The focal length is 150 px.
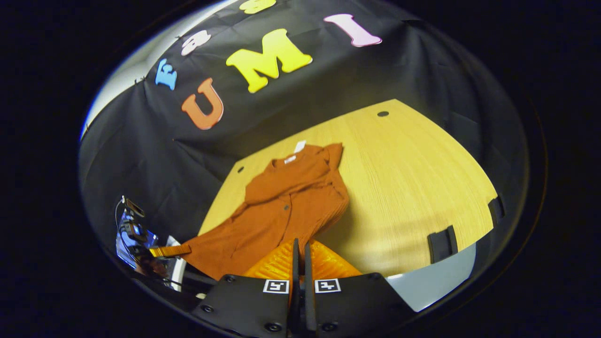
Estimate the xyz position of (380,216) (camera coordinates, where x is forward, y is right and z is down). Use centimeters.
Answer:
(27.7, 16.8, 10.6)

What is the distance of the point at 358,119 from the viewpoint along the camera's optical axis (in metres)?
0.621

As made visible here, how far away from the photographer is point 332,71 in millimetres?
540

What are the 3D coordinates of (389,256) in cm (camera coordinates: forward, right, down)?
(20.1, 16.4, 17.5)

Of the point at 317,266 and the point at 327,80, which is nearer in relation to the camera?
the point at 317,266

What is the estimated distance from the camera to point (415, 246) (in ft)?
0.606

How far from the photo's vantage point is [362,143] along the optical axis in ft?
1.599

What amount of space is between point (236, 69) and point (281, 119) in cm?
41.0

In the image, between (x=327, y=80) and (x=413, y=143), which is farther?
(x=327, y=80)

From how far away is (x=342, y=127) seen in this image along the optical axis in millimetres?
640

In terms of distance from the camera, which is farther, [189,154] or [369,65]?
[189,154]

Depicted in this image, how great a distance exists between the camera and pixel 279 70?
0.552 m

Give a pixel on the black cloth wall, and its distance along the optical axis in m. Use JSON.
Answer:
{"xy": [291, 108], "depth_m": 0.705}

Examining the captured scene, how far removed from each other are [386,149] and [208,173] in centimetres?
112.2

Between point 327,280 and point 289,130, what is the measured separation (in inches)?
32.64

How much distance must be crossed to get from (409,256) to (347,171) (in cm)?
31.4

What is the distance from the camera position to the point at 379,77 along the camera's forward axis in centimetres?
52.9

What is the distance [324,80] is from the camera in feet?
1.907
